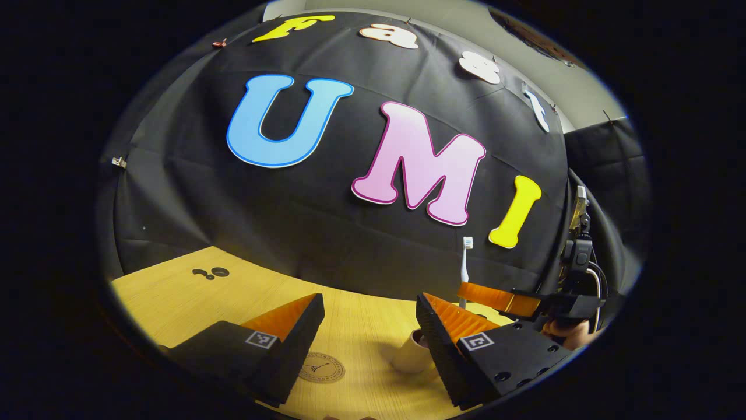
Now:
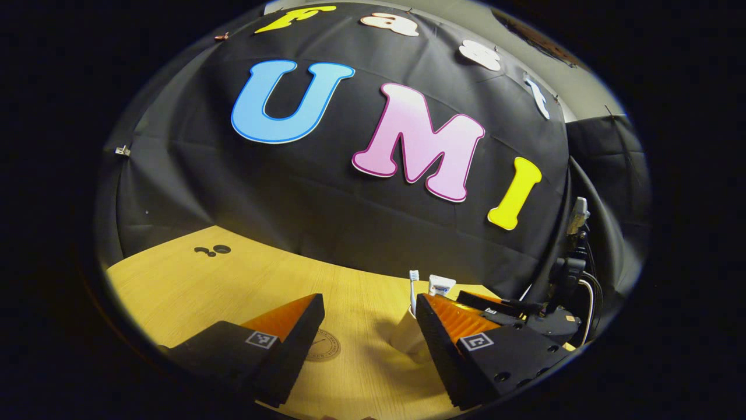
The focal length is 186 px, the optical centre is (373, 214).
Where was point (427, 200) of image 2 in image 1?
[428, 225]
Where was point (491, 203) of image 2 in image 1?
[491, 224]
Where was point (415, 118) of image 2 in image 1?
[416, 140]
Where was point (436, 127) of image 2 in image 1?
[437, 149]
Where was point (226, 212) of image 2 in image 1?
[223, 234]
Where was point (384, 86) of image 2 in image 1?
[384, 106]
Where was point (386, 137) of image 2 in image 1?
[386, 161]
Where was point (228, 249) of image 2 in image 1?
[227, 273]
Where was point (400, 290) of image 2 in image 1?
[401, 313]
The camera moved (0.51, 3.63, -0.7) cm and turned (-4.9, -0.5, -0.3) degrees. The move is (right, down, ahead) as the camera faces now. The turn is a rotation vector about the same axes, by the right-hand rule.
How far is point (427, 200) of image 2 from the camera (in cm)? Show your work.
Match in image 1: (428, 225)
Lens distortion: small
Corrected for the turn = (428, 225) rotated by (4.9, 0.5, 0.3) degrees = (430, 209)
Parallax in y = 209 − 200 = 9 px, too small to triangulate
Depth ≈ 52.2 cm
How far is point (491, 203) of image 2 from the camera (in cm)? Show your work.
Match in image 1: (491, 224)
Lens distortion: too large to triangulate
Depth ≈ 55.2 cm
